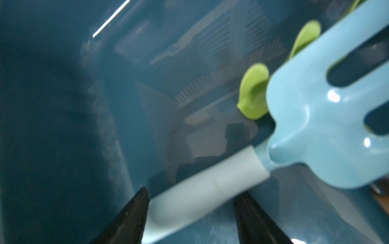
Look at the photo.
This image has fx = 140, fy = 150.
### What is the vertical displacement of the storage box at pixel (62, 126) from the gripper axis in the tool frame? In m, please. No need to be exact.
up by 0.03 meters

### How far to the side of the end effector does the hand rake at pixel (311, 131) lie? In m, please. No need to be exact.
right by 0.06 meters

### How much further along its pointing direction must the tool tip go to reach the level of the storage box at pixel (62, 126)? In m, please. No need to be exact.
0.04 meters

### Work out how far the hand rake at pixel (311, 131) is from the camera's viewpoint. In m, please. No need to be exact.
0.07 meters

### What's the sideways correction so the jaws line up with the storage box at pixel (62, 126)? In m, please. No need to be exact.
left by 0.11 meters

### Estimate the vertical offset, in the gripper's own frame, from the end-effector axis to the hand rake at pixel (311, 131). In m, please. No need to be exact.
up by 0.05 meters

